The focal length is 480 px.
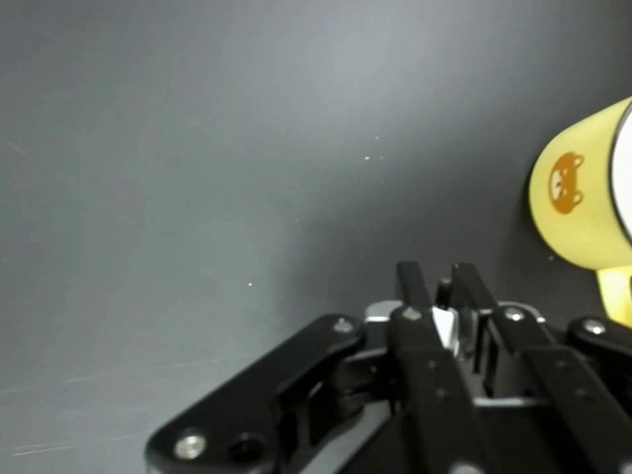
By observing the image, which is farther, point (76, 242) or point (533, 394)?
point (76, 242)

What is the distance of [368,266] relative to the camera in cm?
26.9

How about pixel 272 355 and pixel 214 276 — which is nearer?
pixel 272 355

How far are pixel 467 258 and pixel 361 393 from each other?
0.552 feet

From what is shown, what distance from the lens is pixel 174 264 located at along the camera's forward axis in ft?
0.878

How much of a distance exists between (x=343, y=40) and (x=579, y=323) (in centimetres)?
21.1

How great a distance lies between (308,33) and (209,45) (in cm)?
5.5

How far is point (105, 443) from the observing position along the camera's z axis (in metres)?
0.266

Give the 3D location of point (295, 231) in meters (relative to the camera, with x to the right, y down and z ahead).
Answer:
(-0.011, -0.003, 0.269)

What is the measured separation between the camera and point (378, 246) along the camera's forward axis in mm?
269

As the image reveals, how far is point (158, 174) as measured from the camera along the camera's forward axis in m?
0.268

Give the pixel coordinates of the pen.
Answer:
(446, 326)

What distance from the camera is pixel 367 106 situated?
27.2 centimetres

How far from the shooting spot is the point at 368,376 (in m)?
0.121

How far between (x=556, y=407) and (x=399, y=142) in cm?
20.6

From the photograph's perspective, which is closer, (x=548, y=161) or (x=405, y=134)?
(x=548, y=161)

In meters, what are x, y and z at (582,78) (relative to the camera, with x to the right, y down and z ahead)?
(0.158, -0.094, 0.275)

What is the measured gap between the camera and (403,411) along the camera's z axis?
0.093 metres
